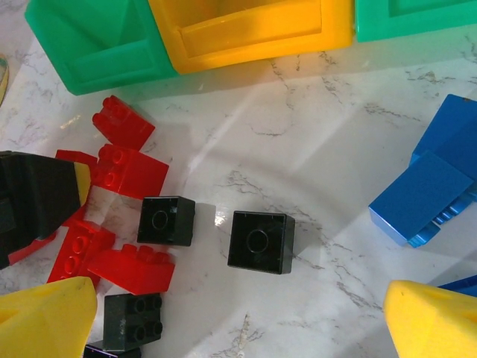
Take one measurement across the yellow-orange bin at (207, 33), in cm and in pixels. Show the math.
Actual size ≈ 12.0 cm
Edges: (162, 36), (352, 36)
Size in pixels = 352 − 162 = 190 px
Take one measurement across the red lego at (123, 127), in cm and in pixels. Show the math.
Actual size ≈ 4.8 cm
Edges: (101, 110), (144, 143)
Size in pixels = √((144 − 101)² + (143 − 110)²) = 54 px
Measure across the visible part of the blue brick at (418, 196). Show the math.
Actual size ≈ 2.4 cm
Edges: (399, 176), (443, 222)
Size in pixels = √((443 − 399)² + (222 − 176)²) = 64 px
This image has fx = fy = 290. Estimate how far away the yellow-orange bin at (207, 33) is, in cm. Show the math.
Distance from the camera = focal length × actual size / size in pixels = 290 × 12.0 / 190 = 18.3 cm
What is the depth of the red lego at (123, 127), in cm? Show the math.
Distance from the camera = focal length × actual size / size in pixels = 290 × 4.8 / 54 = 25.8 cm
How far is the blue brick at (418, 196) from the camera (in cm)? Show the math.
Distance from the camera = focal length × actual size / size in pixels = 290 × 2.4 / 64 = 10.9 cm
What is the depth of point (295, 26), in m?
0.166
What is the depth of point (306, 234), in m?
0.173
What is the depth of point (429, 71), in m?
0.165
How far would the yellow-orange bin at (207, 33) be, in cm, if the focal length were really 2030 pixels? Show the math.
Distance from the camera = focal length × actual size / size in pixels = 2030 × 12.0 / 190 = 128.2 cm
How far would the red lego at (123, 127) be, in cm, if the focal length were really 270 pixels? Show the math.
Distance from the camera = focal length × actual size / size in pixels = 270 × 4.8 / 54 = 24.0 cm
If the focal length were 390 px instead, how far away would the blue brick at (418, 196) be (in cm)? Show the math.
Distance from the camera = focal length × actual size / size in pixels = 390 × 2.4 / 64 = 14.6 cm
